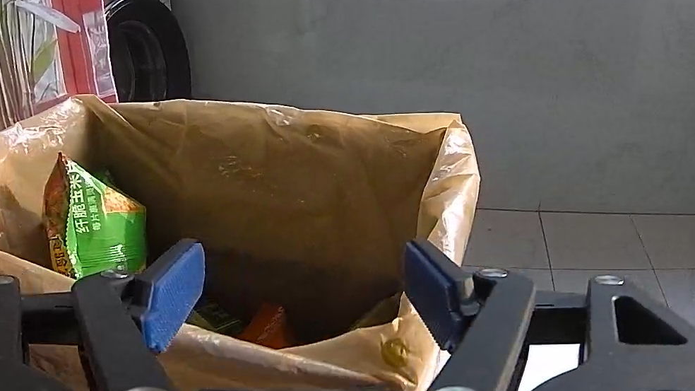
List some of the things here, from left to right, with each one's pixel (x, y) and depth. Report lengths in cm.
- green snack bag: [92, 227]; 31.3 cm
- green snack bag: [206, 314]; 36.6 cm
- orange snack bag: [269, 327]; 33.9 cm

